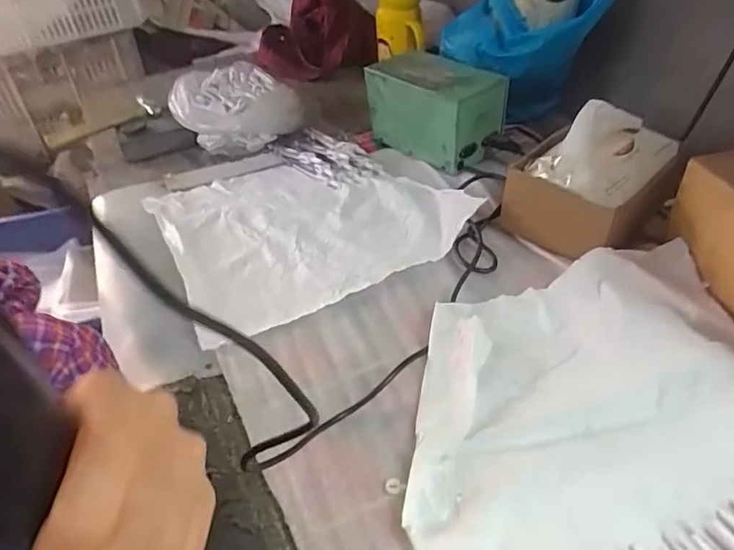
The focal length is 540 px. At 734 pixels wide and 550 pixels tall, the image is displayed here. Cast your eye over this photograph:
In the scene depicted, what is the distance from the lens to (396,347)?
17.52 inches

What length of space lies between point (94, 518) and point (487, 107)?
60.6cm

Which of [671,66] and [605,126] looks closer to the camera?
[605,126]

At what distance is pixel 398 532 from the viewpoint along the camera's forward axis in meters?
0.34

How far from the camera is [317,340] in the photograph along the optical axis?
17.97 inches

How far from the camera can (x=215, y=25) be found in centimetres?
144.2

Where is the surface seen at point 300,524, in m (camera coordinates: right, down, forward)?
(-0.043, 0.160, 0.345)

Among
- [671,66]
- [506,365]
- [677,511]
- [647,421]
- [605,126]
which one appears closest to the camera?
[677,511]

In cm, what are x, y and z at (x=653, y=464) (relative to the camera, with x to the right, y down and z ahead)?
(18.9, 12.5, 35.7)

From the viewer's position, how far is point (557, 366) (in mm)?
423

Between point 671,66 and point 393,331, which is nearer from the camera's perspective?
point 393,331

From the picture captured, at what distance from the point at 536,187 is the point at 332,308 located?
22.1 centimetres

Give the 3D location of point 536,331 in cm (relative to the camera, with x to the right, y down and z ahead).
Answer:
(14.1, 4.7, 45.3)

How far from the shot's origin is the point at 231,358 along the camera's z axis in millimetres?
446

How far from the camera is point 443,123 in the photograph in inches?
24.52

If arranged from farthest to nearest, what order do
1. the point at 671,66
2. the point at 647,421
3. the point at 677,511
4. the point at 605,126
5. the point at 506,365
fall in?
the point at 671,66 > the point at 605,126 > the point at 506,365 > the point at 647,421 > the point at 677,511

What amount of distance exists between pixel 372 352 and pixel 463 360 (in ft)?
0.24

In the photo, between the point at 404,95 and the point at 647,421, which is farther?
the point at 404,95

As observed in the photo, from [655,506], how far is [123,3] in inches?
48.81

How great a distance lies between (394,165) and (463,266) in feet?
0.73

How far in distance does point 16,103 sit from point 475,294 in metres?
1.13

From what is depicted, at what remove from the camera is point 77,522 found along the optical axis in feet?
0.46

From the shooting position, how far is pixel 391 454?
1.235 ft
